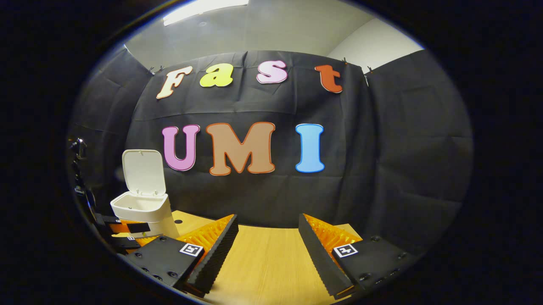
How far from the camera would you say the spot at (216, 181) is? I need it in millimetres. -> Its depth is about 741 millimeters.
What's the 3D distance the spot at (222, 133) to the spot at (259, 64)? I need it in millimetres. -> About 582 millimeters, straight-line.
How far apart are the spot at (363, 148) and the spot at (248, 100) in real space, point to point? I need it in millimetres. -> approx 739 millimeters
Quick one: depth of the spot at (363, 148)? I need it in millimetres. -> About 686 millimeters.
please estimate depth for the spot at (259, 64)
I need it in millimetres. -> About 683 millimeters.
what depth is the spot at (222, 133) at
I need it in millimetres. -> The depth is 713 millimeters.
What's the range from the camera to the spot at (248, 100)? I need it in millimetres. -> I'd say 699 millimeters.
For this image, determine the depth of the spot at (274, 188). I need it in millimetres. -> 734 millimeters.
